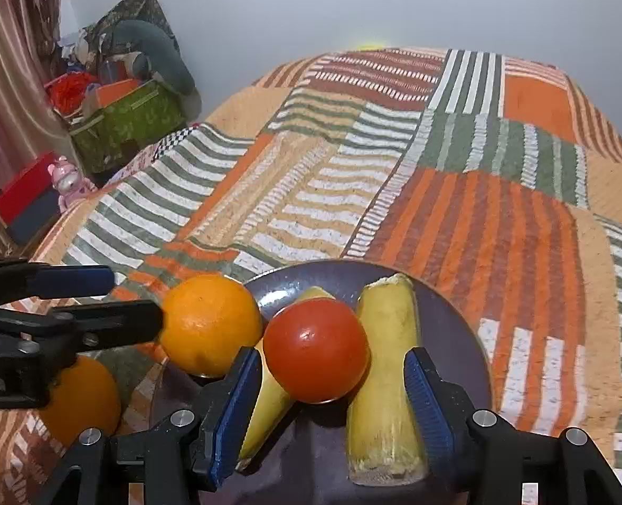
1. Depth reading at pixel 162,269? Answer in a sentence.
Pixel 162,269 sits 0.28 meters from the camera.
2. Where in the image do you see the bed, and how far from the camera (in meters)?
525,222, 0.23 meters
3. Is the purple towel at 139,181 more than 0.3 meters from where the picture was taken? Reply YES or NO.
I don't see the purple towel anywhere in the frame.
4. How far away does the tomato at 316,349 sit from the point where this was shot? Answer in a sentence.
The tomato at 316,349 lies at roughly 0.13 meters from the camera.
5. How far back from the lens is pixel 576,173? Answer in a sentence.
From where the picture was taken, pixel 576,173 is about 0.27 meters away.
